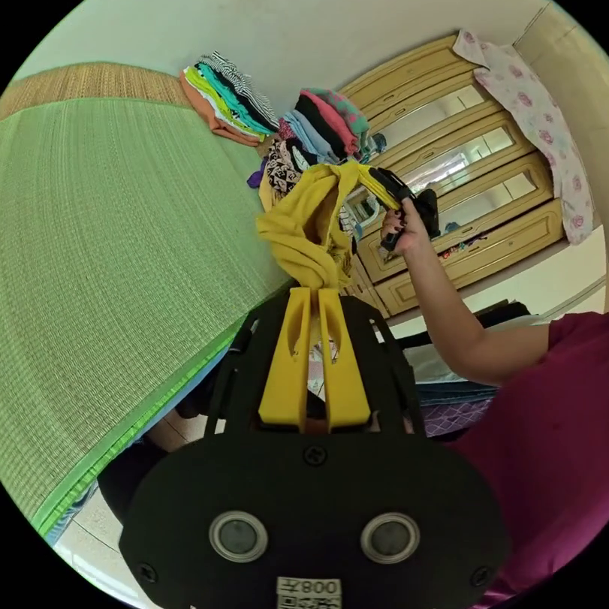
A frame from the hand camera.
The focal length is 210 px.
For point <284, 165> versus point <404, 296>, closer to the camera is point <284, 165>.
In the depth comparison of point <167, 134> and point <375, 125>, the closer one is point <167, 134>.
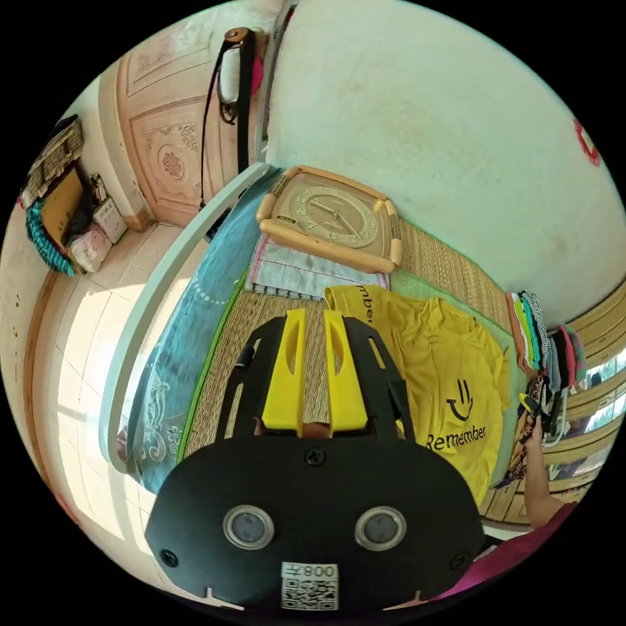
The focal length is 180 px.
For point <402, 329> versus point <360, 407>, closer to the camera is point <360, 407>.
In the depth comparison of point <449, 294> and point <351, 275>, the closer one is point <351, 275>.
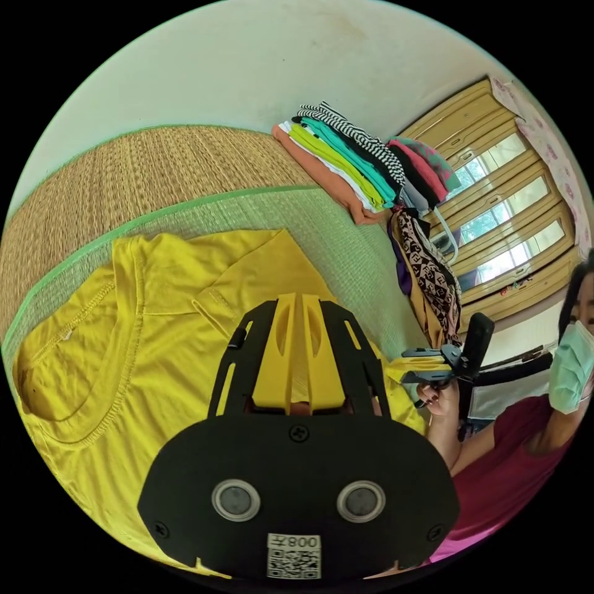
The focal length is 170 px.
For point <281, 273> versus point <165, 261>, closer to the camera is point <165, 261>.
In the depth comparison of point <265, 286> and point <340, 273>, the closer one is point <265, 286>.
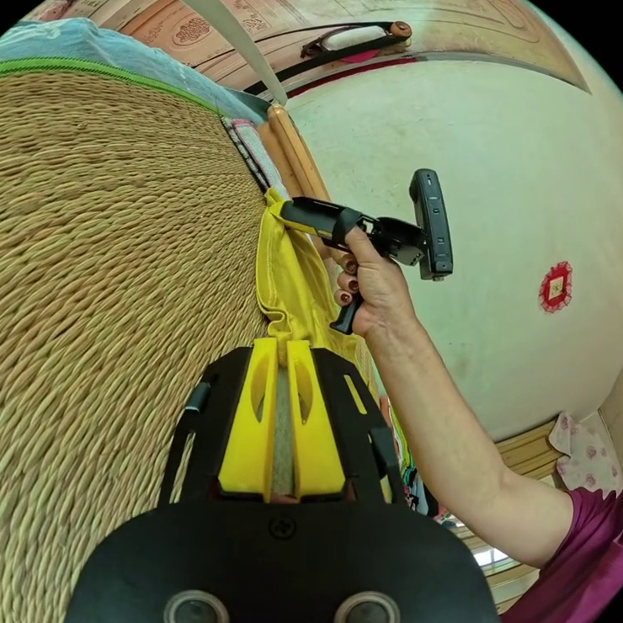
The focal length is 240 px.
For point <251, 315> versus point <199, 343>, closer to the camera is point <199, 343>.
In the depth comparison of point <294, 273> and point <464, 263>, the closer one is point <294, 273>.
